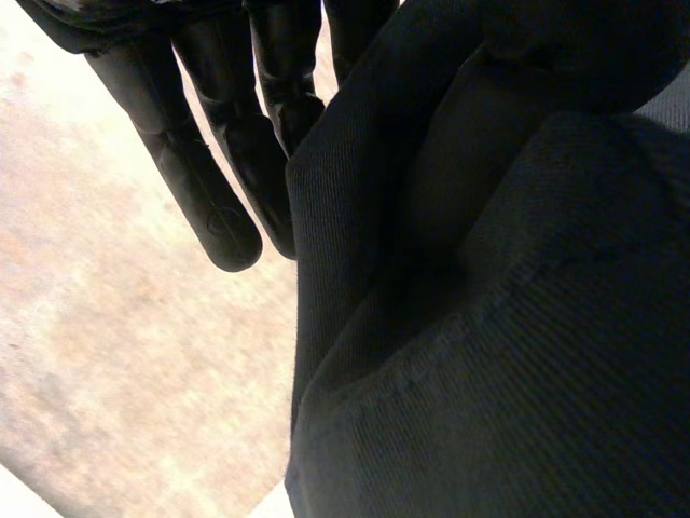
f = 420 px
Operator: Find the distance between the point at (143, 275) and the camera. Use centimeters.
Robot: 69.1 cm.
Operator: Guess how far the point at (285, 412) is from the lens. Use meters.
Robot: 0.754 m.
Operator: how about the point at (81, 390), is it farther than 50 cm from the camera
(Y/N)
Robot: Y.
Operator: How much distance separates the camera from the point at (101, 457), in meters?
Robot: 0.668 m.
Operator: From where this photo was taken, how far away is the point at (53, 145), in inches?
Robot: 25.8 in.
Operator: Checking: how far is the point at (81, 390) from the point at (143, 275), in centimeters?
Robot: 20.1 cm.
